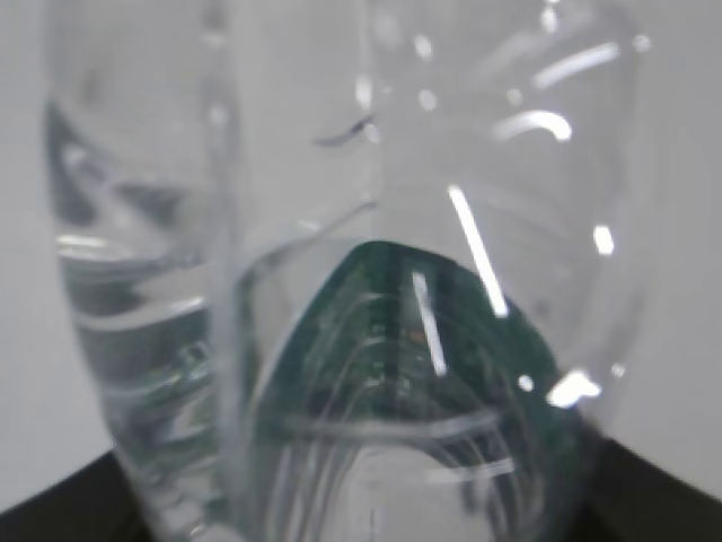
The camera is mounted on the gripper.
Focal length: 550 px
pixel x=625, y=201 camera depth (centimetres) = 21.3
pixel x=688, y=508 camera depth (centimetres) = 6.4
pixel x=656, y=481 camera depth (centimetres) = 7.1
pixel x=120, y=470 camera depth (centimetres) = 7.4
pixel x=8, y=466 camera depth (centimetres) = 13.9
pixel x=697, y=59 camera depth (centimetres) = 30.3
